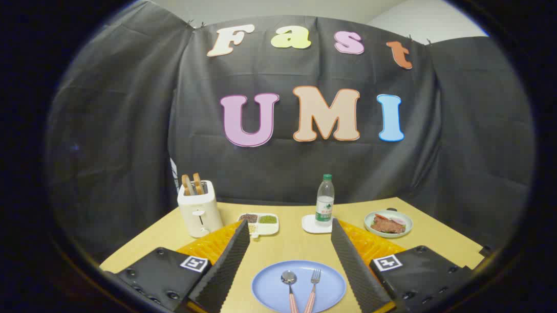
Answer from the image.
In camera coordinates, the small white tray at pixel (260, 227) has a depth of 54.5 cm.
Looking at the small white dish at pixel (311, 225) and the white toaster at pixel (198, 215), the camera sits closer to the white toaster.
From where the picture was taken, the point at (254, 123) is about 82.5 cm away.
The nearer to the camera, of the spoon at pixel (290, 280) and the yellow table at pixel (291, 244), is the spoon.
The camera sees the point at (195, 93) at a depth of 80.5 cm.
Looking through the camera, the point at (338, 151) is about 82.5 cm away.
The estimated depth of the point at (282, 67) from the camera is 77.1 cm.
